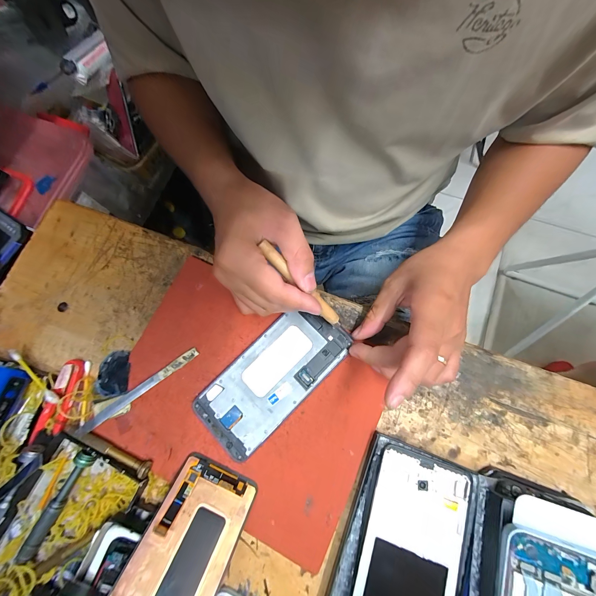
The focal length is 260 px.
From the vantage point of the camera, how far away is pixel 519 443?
0.792 feet

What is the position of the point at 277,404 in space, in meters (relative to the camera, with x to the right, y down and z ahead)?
(-0.019, 0.100, 0.246)

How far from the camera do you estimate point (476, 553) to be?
8.12 inches

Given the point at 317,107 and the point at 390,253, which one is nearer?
the point at 317,107

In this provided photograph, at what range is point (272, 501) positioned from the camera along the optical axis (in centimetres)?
23.3

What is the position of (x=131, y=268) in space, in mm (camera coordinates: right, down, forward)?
(-187, -33, 293)

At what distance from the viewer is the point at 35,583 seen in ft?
0.703

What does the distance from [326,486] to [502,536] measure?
0.130m

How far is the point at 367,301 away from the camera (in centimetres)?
36.7

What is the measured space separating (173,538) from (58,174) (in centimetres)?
44.2

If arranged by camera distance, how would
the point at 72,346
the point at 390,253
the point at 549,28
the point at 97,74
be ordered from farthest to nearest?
the point at 97,74
the point at 390,253
the point at 72,346
the point at 549,28

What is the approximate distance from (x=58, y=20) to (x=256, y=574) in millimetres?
869

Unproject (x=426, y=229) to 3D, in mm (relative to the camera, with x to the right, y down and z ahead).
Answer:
(203, -108, 414)

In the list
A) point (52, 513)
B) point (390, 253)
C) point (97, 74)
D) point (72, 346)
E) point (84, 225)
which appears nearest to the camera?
point (52, 513)

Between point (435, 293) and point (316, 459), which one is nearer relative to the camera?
point (435, 293)

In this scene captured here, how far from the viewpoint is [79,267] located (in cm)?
29.4

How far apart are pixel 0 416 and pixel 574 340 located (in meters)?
1.379

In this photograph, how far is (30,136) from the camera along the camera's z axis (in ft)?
1.221

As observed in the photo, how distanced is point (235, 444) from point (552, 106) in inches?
17.00

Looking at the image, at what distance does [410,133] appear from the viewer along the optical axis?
0.249 metres

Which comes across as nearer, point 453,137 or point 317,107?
point 317,107

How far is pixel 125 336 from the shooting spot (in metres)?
0.275

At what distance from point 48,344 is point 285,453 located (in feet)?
0.878
